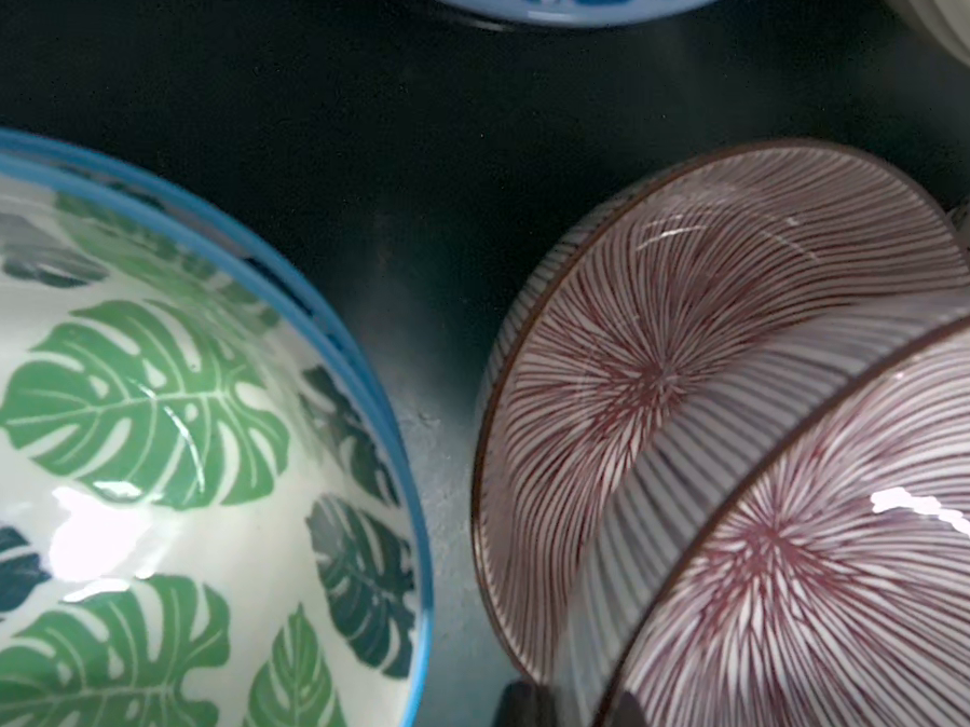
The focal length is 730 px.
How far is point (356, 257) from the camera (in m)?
0.159
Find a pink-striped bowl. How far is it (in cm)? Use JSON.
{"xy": [775, 233], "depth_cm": 13.8}
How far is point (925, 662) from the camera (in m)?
0.136
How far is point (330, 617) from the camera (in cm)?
12.4
